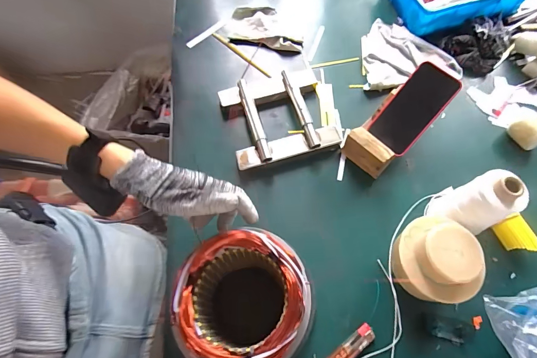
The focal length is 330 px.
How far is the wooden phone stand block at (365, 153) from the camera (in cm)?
58.7
